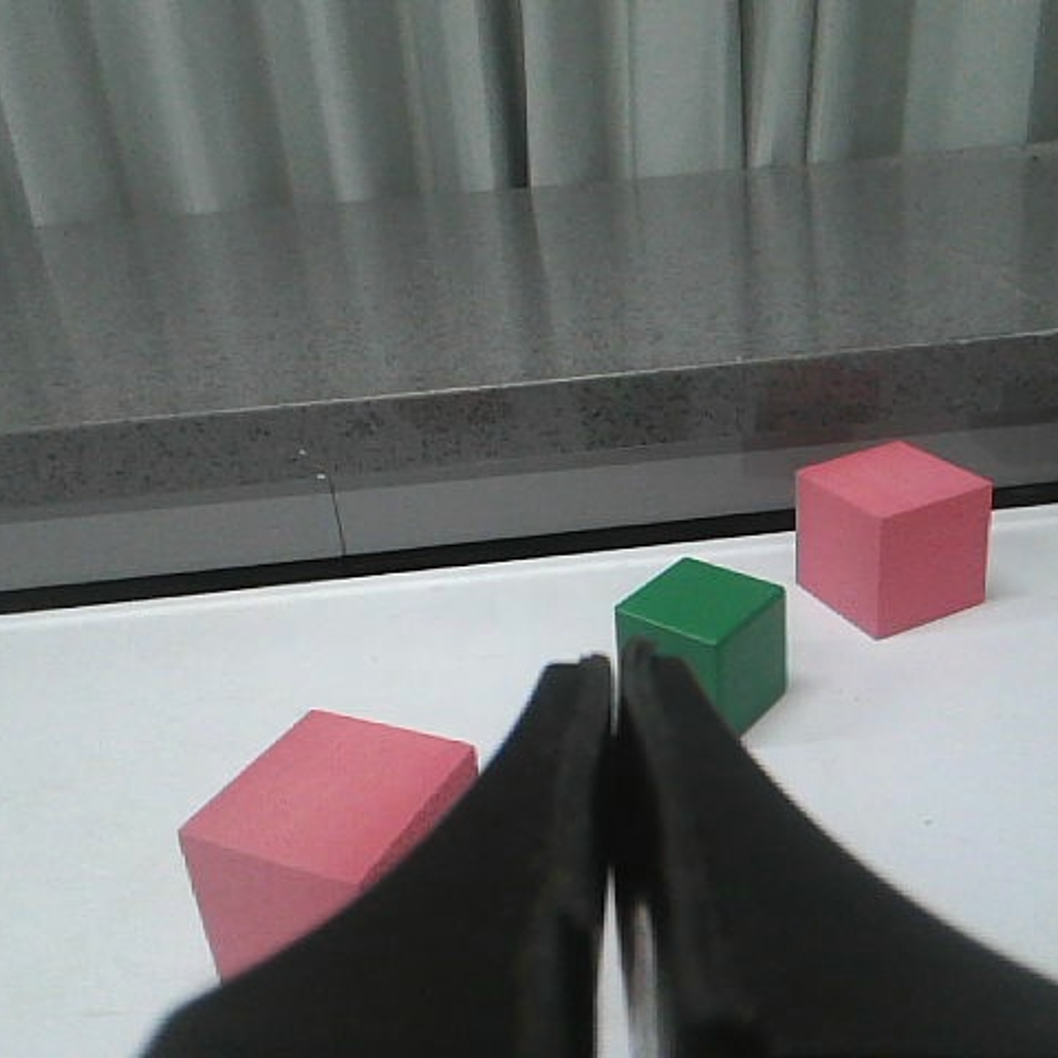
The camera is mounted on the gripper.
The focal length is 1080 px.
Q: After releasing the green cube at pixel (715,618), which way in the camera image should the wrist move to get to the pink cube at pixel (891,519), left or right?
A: right
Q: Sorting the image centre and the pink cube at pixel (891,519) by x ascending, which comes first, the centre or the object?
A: the centre
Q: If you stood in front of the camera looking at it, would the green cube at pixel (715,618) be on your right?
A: no
